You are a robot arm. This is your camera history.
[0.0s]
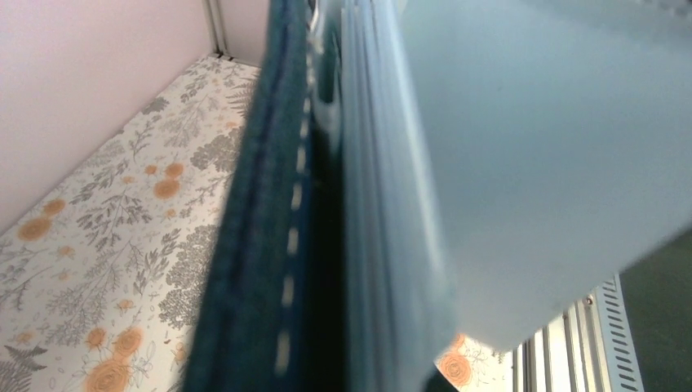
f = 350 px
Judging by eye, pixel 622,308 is 490 mm from the camera.
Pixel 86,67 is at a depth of 551 mm.
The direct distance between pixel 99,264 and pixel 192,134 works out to 273 mm.
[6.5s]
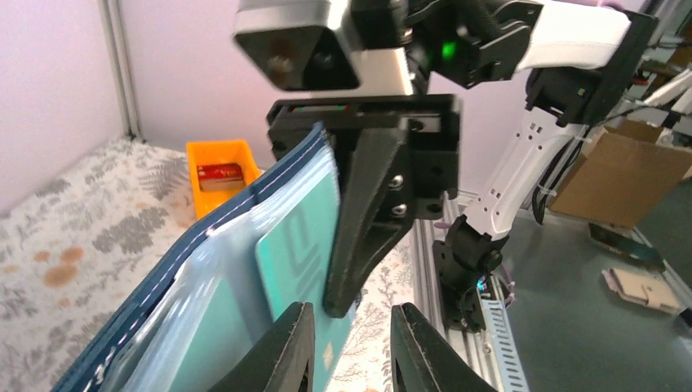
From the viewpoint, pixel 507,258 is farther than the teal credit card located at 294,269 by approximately 617 mm.
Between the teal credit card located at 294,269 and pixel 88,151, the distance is 836 mm.
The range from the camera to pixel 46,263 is 525 mm.
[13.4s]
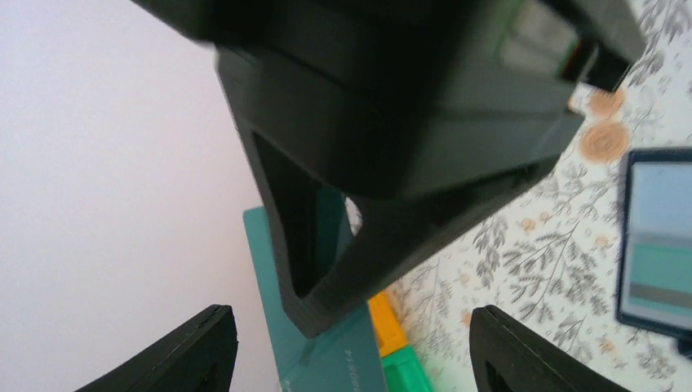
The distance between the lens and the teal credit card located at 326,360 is 120 mm.
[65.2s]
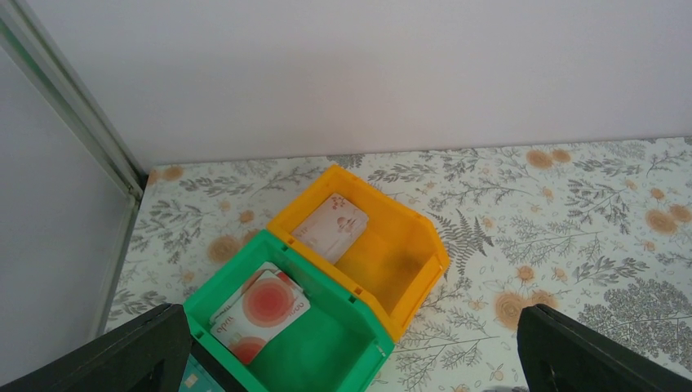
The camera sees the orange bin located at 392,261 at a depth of 449 mm.
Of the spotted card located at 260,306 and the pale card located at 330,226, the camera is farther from the pale card.
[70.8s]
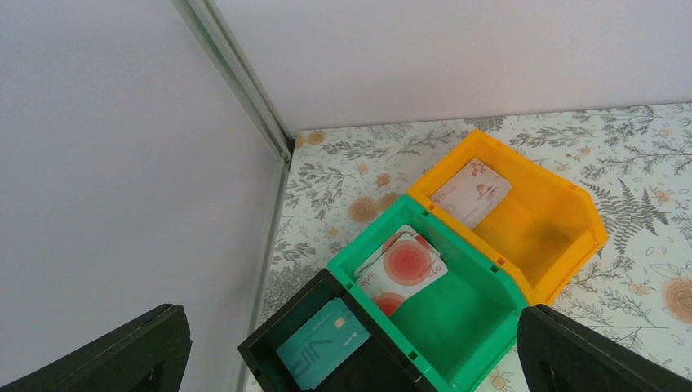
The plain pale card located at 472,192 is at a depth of 420 mm.
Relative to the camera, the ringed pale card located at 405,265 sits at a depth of 397 mm.
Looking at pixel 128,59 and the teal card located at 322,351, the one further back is the teal card located at 322,351.
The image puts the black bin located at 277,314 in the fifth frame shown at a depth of 363 mm.
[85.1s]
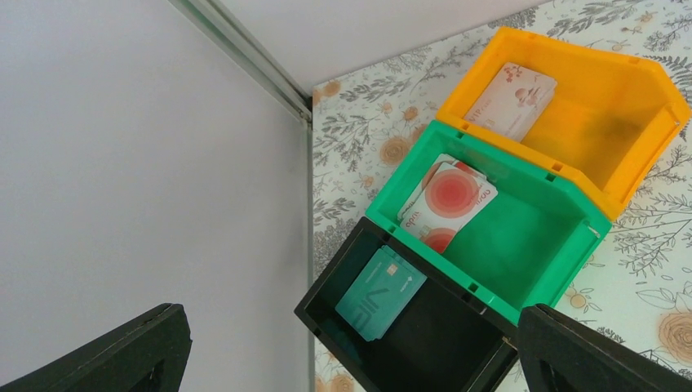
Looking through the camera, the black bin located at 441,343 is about 357 mm away.
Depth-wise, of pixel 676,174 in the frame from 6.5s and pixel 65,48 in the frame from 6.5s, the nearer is pixel 65,48 in the frame from 6.5s.
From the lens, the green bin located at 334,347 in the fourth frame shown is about 388 mm away.
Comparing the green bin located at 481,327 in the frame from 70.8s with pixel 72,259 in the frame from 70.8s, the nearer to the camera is pixel 72,259 in the frame from 70.8s.
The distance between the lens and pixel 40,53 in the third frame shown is 374 mm.
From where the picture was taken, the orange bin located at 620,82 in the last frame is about 315 mm away.
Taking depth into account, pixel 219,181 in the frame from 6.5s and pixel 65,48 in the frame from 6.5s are 354 mm apart.
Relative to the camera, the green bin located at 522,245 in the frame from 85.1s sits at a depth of 355 mm.
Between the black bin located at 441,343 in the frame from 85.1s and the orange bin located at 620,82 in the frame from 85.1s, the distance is 297 mm.
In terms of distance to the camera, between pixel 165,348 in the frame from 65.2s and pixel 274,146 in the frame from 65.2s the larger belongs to pixel 274,146 in the frame from 65.2s.
